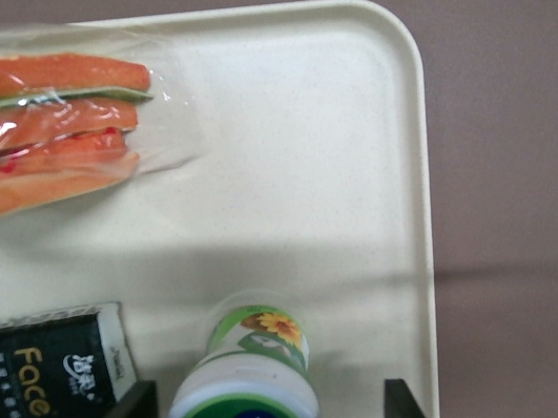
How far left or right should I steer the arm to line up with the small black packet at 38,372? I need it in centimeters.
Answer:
It comes to 10.4 centimeters to the left.
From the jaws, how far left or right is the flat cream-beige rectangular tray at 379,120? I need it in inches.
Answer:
1.9 inches to the right, approximately.
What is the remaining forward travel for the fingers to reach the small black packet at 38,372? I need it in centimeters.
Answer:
1.8 centimeters along the approach axis.
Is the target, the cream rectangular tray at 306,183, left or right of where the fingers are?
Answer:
Hmm, right.
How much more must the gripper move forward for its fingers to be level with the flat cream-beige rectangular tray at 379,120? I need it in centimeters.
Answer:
I'd say 5.0 centimeters.
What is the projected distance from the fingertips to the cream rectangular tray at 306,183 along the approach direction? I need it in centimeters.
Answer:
Estimated 5.0 centimeters.
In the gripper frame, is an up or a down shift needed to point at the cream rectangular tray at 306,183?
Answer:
It's up.
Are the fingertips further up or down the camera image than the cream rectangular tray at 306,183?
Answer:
In the camera image, the fingertips appear further down.
